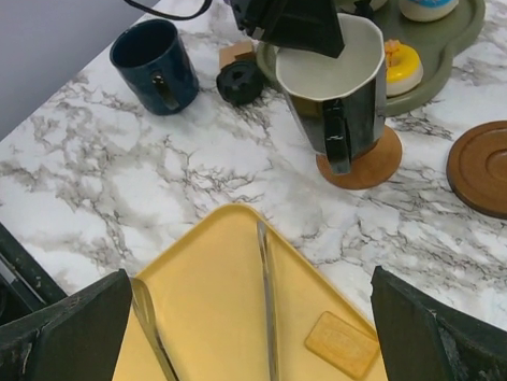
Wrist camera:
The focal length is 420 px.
<question>If this image were split down the middle into two tiles, which tile would hold the blue mug, right or left? Return JSON.</question>
<answer>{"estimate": "left"}</answer>
<question>Which way, left or right, should you tell someone standing in front of the camera and facing it to turn so the blue mug is straight ahead? Return JSON.</question>
<answer>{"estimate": "right"}</answer>
